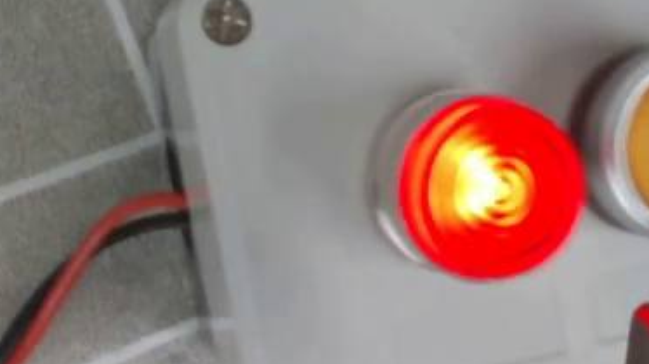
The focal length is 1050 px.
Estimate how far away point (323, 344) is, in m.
0.148
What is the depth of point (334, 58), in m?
0.145
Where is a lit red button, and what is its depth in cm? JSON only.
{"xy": [486, 186], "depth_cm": 13.6}
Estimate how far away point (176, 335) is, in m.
0.210
